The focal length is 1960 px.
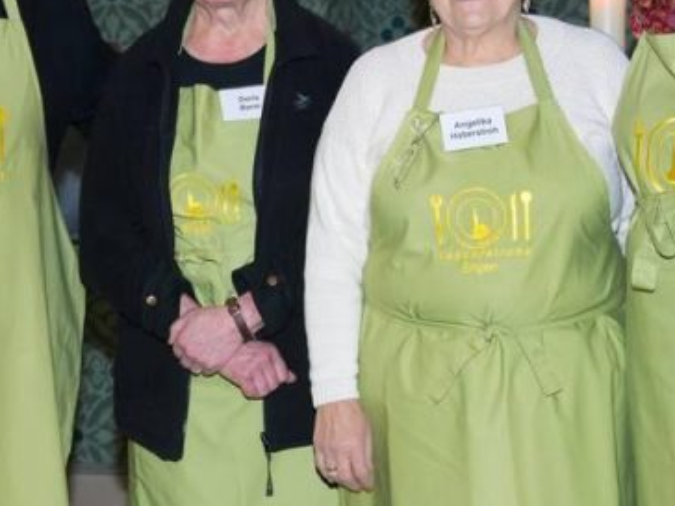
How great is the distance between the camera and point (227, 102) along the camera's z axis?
3192 millimetres

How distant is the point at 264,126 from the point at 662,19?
2.16 feet

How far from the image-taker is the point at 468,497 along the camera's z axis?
9.47 feet

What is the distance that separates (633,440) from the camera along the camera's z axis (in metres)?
2.92

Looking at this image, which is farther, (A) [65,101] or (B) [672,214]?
(A) [65,101]

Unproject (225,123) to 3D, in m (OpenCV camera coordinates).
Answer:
(-0.18, -0.21, 3.19)

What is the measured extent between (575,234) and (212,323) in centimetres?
60

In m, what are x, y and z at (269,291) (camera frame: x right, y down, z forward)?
(-0.11, 0.06, 3.11)

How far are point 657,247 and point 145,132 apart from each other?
87 centimetres

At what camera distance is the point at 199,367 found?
313 centimetres

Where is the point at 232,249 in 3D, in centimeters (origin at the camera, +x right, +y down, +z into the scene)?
(-17, -1, 317)

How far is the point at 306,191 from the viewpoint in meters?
3.16

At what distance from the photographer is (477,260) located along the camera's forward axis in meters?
2.88

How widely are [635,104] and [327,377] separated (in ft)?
1.99

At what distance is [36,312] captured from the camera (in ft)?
10.6

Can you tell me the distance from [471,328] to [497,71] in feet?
1.28

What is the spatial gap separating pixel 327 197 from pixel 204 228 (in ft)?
0.88

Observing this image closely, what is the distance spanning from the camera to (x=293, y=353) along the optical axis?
3.14m

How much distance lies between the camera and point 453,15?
2.94 metres
